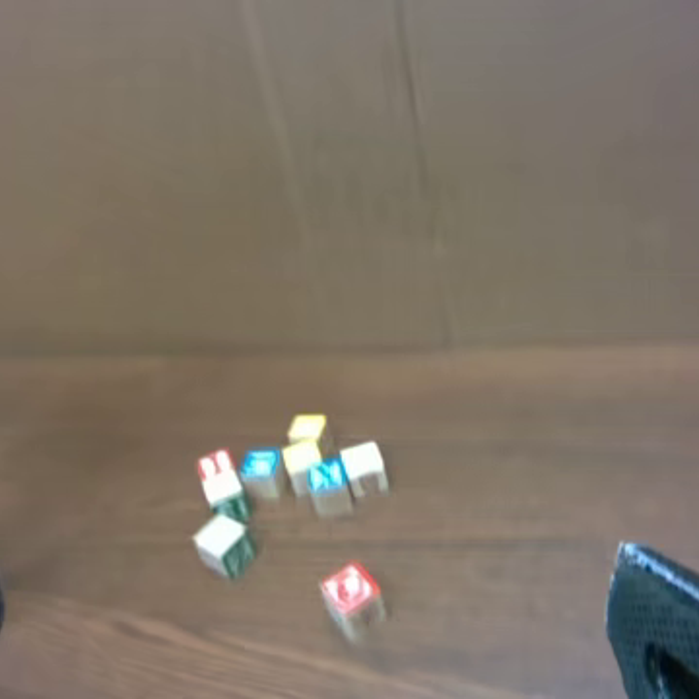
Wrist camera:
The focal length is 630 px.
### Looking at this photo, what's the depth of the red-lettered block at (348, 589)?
It's 415 mm away.

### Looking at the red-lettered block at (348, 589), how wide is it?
roughly 35 mm

